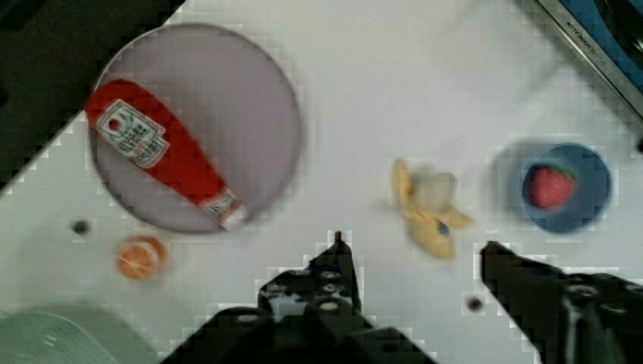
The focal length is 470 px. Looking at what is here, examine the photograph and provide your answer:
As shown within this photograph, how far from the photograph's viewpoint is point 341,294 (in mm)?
119

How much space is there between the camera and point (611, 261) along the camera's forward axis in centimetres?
57.6

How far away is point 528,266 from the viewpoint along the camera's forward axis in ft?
0.487

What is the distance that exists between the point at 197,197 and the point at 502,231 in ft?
1.193

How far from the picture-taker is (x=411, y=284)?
0.564 meters

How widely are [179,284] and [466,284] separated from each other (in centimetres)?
34.5

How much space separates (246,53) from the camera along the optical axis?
1.847 feet

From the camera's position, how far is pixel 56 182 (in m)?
0.559

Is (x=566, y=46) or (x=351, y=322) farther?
(x=566, y=46)

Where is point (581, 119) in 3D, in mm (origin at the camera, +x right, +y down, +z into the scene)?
(311, -71, 577)

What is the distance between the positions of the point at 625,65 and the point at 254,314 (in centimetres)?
59.5

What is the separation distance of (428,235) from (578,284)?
1.441ft

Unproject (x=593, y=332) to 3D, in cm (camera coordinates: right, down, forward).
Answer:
(6.3, 3.7, 11.1)

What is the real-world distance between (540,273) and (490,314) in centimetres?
47.1

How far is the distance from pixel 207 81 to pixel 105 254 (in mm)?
238

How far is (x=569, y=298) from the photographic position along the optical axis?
0.397 ft

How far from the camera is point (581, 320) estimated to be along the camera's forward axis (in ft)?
0.381

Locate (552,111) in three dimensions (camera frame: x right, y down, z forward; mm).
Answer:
(275, -80, 576)

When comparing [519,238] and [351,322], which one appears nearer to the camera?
[351,322]

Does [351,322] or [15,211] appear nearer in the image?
[351,322]

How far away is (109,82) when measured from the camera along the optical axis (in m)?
0.529
